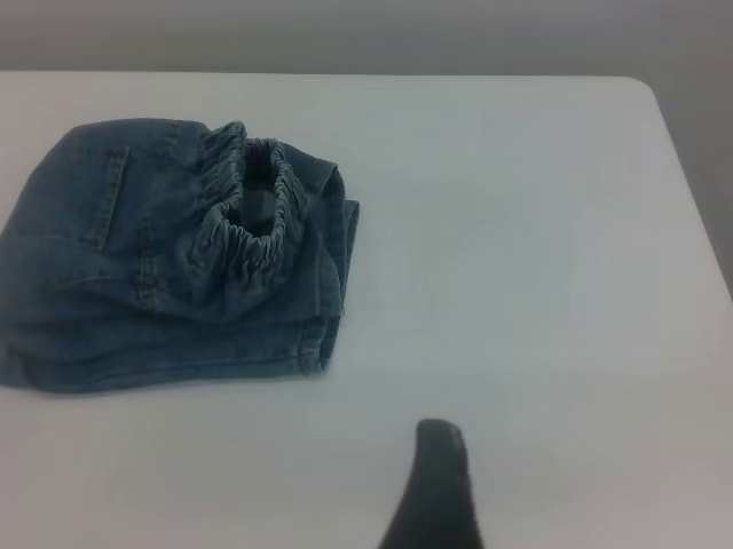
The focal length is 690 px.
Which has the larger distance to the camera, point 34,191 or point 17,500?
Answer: point 34,191
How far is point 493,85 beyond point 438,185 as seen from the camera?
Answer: 102 mm
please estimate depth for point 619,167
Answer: 637 mm
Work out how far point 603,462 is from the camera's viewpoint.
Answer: 450 mm
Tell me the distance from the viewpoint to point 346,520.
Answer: 425 mm
